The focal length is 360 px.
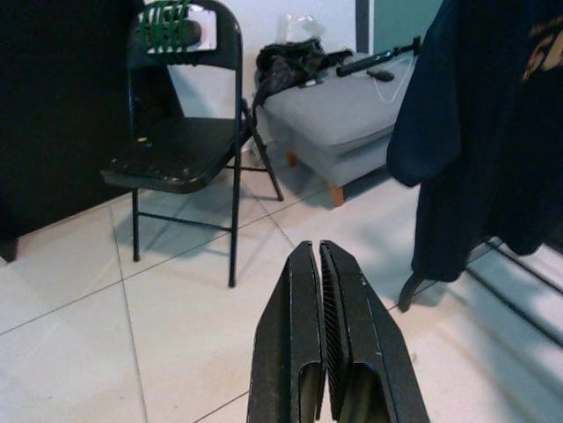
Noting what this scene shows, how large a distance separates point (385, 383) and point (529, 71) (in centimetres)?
57.5

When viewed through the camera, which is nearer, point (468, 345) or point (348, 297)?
point (348, 297)

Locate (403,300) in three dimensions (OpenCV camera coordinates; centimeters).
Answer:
(29.8, 23.4, 87.8)

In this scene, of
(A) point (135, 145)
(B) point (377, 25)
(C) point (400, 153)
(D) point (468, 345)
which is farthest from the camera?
(B) point (377, 25)

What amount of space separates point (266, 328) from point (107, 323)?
1.08 metres

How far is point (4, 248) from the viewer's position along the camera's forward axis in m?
1.20

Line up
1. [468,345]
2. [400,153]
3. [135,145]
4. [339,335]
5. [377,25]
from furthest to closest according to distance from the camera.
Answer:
1. [377,25]
2. [135,145]
3. [468,345]
4. [400,153]
5. [339,335]

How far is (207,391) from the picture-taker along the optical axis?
32.47 inches

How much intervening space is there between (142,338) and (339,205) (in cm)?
71.6

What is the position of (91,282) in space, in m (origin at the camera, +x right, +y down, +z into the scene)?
(-0.600, 0.241, 1.107)

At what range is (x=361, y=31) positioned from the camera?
1.36 meters

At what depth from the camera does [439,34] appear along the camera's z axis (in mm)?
467

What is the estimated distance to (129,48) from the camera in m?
0.98

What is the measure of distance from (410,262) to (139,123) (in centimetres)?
92.7

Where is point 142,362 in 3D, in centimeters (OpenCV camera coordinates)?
(-35.8, 39.8, 89.6)

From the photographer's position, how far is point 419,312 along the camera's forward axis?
2.921 ft

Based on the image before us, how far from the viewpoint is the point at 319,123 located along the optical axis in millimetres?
1004

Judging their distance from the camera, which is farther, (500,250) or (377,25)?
(377,25)

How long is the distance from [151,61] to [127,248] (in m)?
0.61

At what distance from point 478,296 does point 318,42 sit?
36.27 inches

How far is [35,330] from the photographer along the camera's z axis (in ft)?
3.29

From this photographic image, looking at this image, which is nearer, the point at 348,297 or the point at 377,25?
the point at 348,297

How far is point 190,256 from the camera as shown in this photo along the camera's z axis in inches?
44.43
